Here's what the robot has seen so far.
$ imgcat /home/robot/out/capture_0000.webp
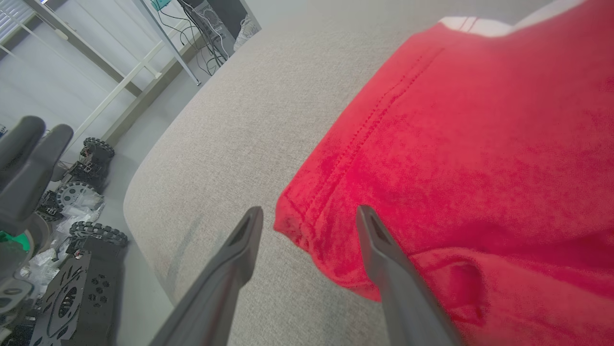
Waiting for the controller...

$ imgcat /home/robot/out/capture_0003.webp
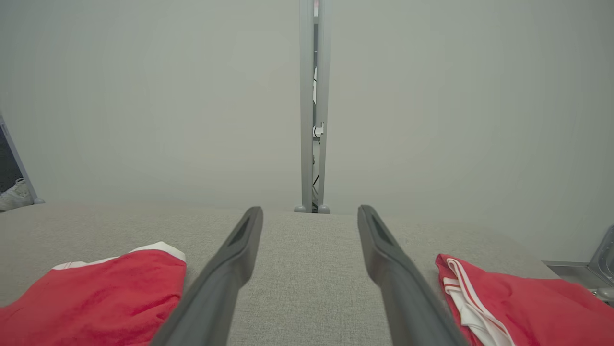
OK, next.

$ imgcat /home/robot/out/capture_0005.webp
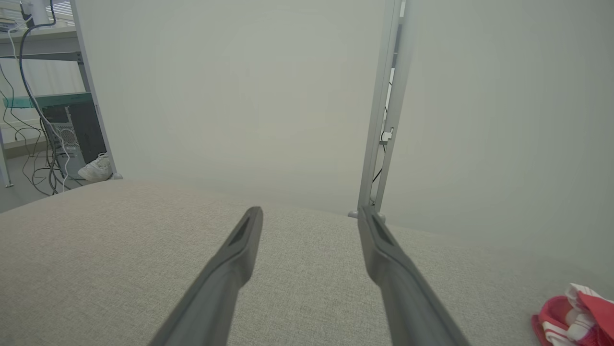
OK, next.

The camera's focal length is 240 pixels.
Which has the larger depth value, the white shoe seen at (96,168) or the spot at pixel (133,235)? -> the white shoe seen at (96,168)
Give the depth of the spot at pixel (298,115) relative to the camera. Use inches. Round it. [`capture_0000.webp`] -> 9 in
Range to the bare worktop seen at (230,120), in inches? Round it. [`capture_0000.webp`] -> 11 in
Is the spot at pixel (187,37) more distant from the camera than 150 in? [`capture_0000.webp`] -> no
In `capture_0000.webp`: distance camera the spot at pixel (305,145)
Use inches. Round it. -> 7 in
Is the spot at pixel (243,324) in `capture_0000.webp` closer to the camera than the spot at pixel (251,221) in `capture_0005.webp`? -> no
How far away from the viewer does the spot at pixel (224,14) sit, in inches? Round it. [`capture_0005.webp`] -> 25 in
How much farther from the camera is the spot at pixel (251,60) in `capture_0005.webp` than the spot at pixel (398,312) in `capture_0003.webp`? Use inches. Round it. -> 24 in
